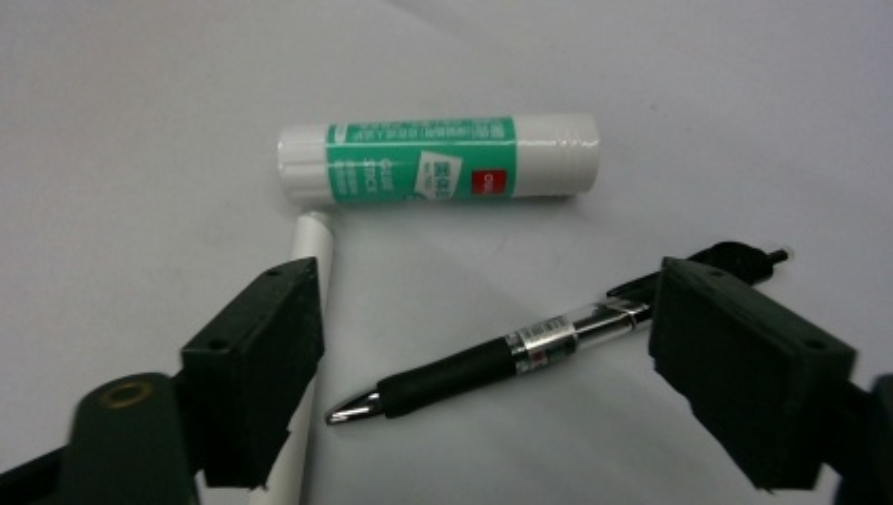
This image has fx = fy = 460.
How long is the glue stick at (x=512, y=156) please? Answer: The longest side of the glue stick at (x=512, y=156) is approximately 0.095 m.
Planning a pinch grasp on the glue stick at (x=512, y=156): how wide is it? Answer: The real width of the glue stick at (x=512, y=156) is roughly 0.024 m.
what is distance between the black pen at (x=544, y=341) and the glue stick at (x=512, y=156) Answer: distance from the black pen at (x=544, y=341) to the glue stick at (x=512, y=156) is roughly 0.055 m
